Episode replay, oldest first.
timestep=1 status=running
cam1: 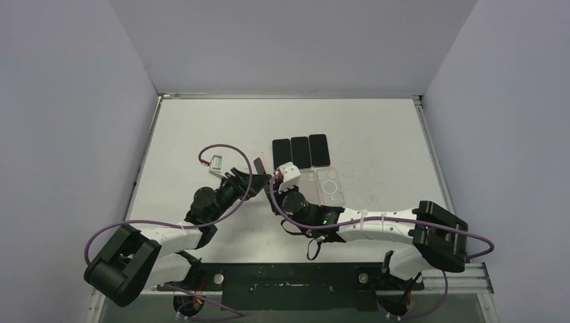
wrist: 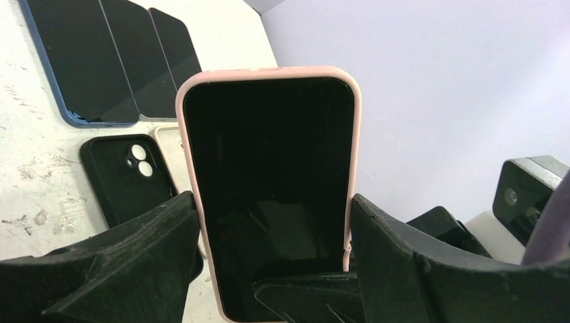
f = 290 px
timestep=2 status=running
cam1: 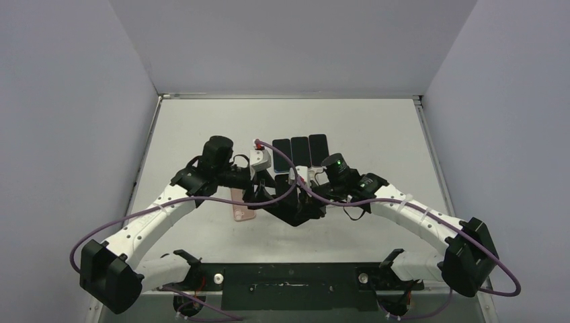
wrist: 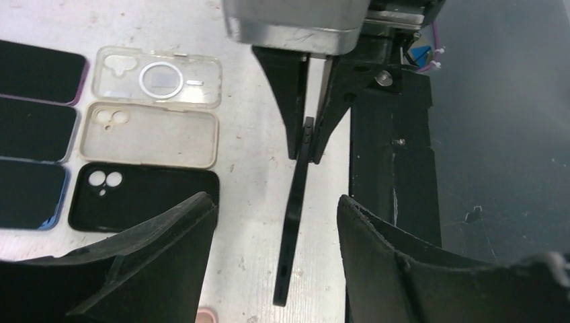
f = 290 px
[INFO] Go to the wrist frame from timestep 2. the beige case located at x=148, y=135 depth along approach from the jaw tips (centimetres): 16
